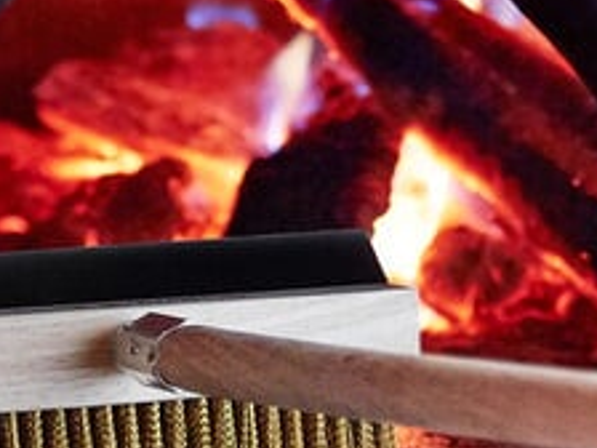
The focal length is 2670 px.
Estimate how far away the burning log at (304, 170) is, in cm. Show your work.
Endpoints: (245, 170), (395, 169)
Actual size ≈ 12.6 cm
Size in pixels = √((395 − 245)² + (170 − 169)²) = 150 px
Depth = focal length × actual size ÷ size in pixels = 2670 × 12.6 ÷ 150 = 224.3 cm
